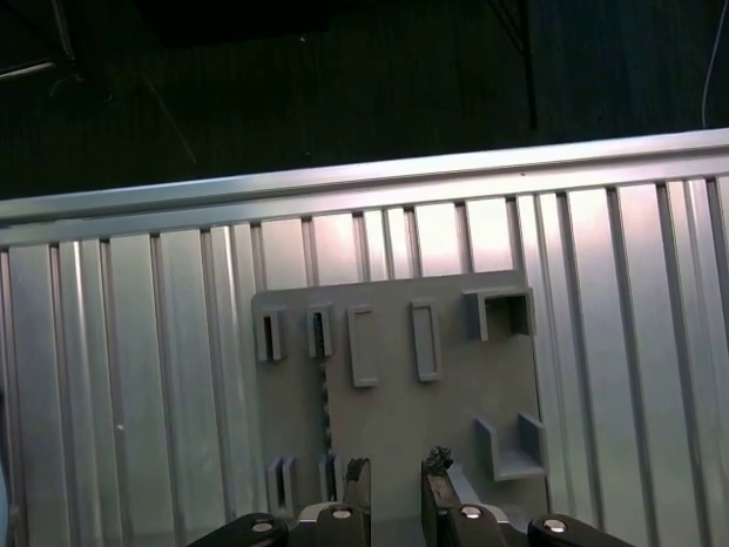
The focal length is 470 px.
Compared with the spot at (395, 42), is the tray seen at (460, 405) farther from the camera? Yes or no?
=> No
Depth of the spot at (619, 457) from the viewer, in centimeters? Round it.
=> Close to 35 cm.
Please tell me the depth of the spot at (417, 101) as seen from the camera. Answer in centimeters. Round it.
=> It's about 121 cm away.
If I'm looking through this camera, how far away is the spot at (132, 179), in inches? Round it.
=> That's 47 in.
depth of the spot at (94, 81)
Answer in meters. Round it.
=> 1.20 m.
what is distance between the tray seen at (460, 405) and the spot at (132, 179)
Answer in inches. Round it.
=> roughly 44 in
